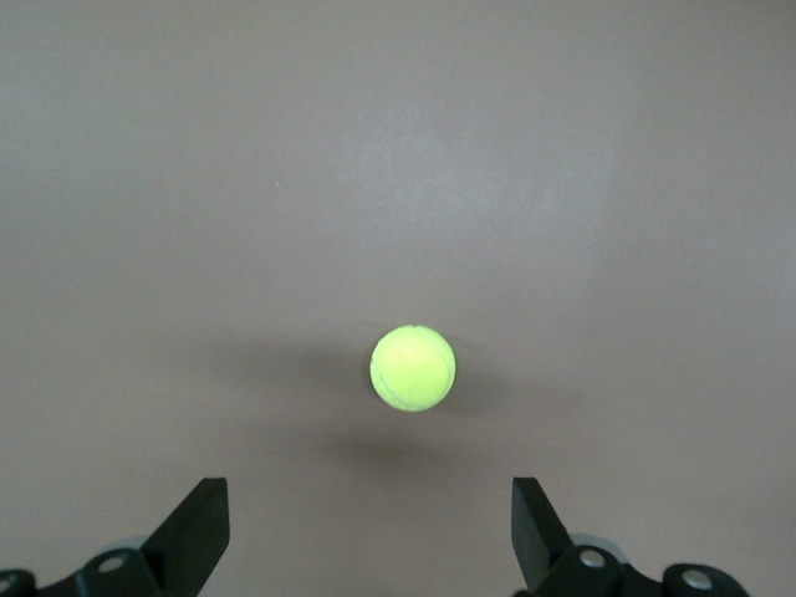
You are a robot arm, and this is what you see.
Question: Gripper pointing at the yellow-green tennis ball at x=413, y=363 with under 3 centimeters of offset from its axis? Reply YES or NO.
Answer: YES.

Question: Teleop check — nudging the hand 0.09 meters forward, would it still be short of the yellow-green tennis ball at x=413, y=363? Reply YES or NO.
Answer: YES.

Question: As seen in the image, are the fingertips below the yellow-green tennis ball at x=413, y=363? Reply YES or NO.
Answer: YES.

